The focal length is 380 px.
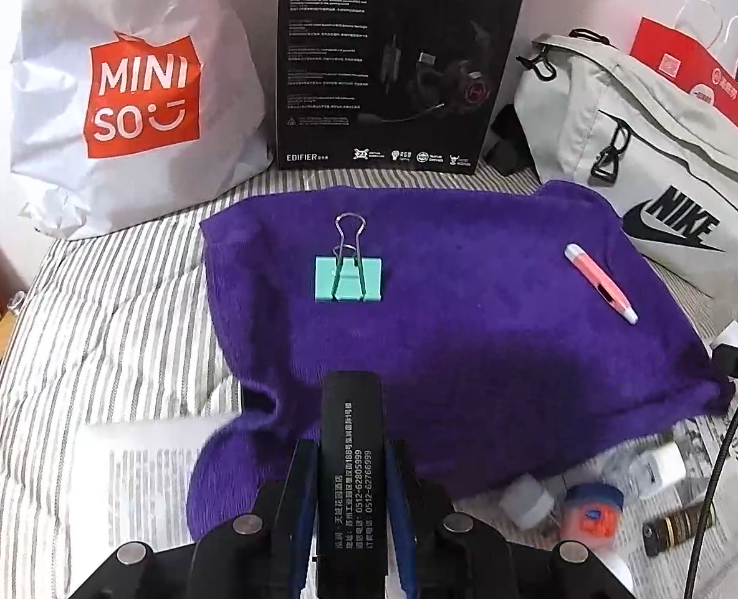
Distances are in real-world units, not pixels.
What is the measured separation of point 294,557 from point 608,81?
421 millimetres

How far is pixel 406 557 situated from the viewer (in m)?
0.067

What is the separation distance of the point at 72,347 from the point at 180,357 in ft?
0.293

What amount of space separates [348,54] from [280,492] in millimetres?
328

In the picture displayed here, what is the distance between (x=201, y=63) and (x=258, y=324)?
0.172 m

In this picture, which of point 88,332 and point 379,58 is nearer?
point 88,332

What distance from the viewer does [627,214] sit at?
32.5cm

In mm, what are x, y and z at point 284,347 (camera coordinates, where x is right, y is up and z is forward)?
(-47, -26, 210)

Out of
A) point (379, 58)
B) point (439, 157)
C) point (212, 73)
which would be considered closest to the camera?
point (212, 73)

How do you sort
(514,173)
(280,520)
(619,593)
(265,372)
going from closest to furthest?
(619,593) → (280,520) → (265,372) → (514,173)

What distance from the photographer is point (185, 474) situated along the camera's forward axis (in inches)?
6.32

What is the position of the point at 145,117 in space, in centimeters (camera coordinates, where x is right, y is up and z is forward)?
(-14.7, 13.0, 20.7)

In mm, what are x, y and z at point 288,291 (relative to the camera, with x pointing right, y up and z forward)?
(-50, 6, 239)

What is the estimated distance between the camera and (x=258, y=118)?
31.1 cm

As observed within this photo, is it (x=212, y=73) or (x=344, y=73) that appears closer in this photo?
(x=212, y=73)

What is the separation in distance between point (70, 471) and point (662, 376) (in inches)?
16.17

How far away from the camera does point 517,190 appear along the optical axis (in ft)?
1.305

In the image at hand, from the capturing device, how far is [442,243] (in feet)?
0.971

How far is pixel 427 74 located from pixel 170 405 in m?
0.335

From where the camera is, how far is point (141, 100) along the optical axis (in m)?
0.197

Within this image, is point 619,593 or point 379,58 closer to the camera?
point 619,593

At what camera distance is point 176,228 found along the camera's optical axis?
0.291m

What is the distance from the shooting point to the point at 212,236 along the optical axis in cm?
23.8
